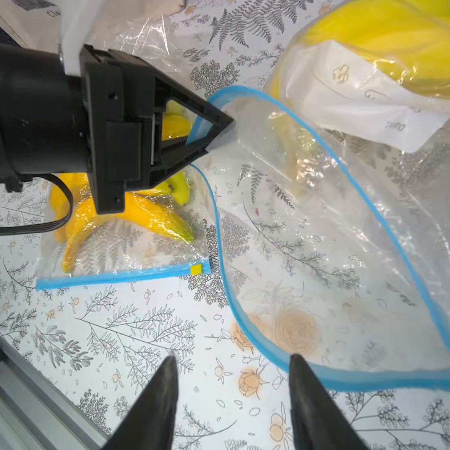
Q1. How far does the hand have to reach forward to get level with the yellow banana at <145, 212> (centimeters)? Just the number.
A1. 19.4

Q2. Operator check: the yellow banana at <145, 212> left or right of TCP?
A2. left

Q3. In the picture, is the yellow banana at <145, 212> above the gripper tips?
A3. yes

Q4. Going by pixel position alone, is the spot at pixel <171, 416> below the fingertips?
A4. yes

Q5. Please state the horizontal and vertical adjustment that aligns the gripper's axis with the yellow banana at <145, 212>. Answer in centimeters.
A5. left 9.4 / down 2.9

